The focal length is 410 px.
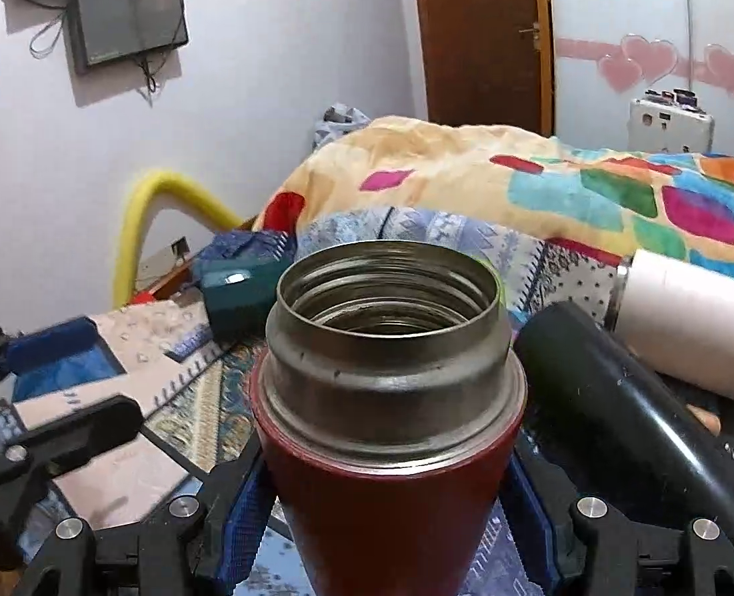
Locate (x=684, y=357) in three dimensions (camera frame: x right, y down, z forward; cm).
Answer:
(20.7, 3.5, 21.0)

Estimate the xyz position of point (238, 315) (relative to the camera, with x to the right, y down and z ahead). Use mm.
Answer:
(-109, 14, 339)

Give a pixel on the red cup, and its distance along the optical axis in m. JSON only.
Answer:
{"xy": [382, 485], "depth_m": 0.068}

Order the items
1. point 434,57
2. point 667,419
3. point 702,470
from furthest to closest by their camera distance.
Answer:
point 434,57 → point 667,419 → point 702,470

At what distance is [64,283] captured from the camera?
1000 mm

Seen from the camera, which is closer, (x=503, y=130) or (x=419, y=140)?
(x=419, y=140)

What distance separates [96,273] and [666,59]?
2.439 metres

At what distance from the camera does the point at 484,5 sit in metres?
2.059

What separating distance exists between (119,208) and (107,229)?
7.5 cm

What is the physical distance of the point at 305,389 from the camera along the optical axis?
7.3 centimetres

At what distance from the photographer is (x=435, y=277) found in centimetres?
10.3

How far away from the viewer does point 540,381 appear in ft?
0.725

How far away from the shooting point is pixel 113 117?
1.020 m

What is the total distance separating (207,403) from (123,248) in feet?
3.608

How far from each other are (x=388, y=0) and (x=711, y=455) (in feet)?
9.296

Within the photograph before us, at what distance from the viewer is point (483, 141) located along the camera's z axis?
859mm

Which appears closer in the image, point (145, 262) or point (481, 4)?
point (145, 262)

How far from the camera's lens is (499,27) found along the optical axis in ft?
6.897
